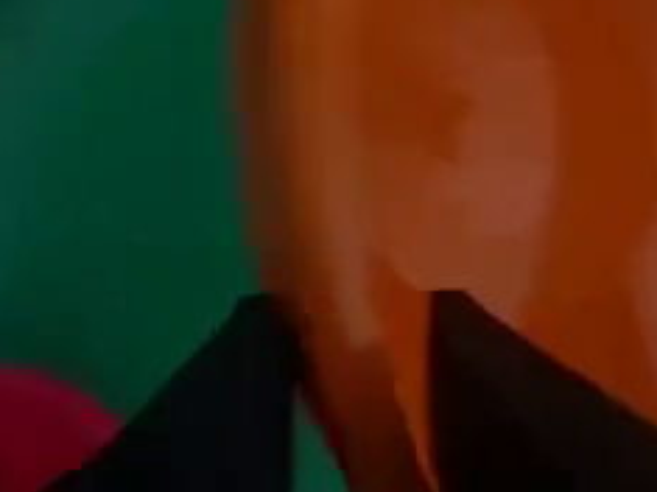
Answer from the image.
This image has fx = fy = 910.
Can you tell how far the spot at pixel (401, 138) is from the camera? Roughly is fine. 0.15 meters
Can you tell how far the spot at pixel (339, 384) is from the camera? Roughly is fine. 0.10 meters
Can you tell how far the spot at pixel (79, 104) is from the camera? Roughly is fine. 0.33 meters
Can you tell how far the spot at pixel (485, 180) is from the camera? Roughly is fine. 0.16 meters
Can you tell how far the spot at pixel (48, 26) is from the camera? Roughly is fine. 0.32 meters
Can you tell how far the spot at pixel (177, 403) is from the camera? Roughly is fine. 0.08 meters
